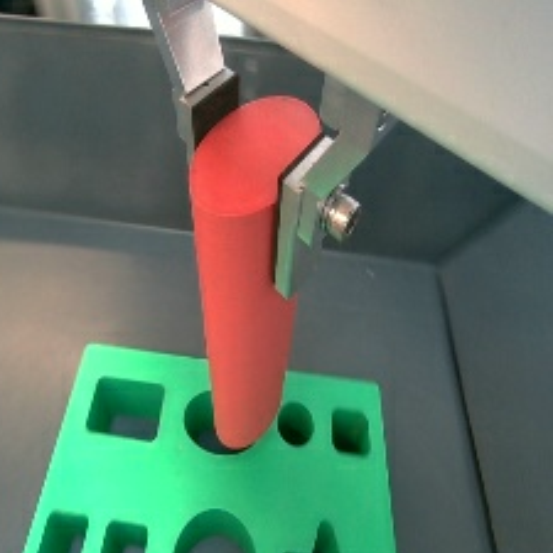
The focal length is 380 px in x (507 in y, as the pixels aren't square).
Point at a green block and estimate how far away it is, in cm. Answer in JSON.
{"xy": [318, 480], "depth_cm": 26.2}
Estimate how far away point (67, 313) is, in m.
0.39
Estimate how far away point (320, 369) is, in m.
0.36
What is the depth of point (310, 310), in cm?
39.2
